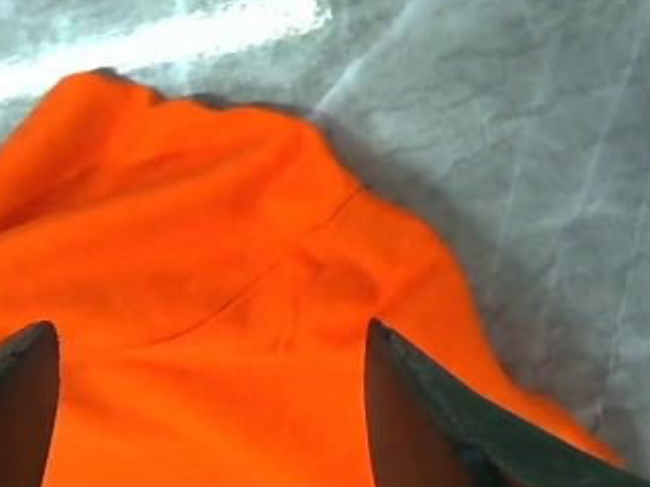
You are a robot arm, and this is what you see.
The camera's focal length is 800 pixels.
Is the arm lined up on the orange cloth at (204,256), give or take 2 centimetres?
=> no
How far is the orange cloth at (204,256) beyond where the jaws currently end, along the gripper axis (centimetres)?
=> approximately 5.9 centimetres
